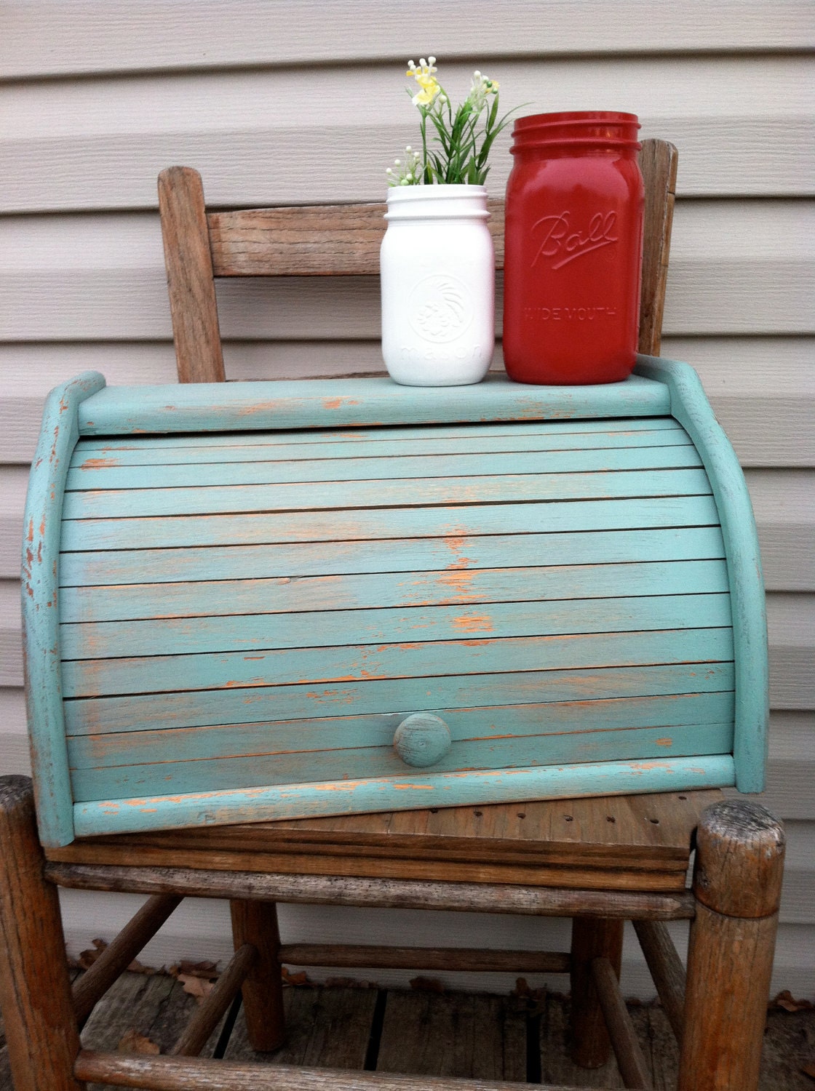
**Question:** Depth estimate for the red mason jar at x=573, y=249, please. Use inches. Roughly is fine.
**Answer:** roughly 33in

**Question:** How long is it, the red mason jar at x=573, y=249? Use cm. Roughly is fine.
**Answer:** roughly 17cm

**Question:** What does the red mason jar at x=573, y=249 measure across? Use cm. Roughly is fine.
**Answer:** roughly 9cm

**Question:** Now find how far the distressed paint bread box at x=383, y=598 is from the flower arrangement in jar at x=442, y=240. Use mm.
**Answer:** roughly 237mm

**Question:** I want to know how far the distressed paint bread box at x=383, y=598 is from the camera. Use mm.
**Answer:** roughly 757mm

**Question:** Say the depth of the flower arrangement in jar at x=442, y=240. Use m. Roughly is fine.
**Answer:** roughly 0.83m

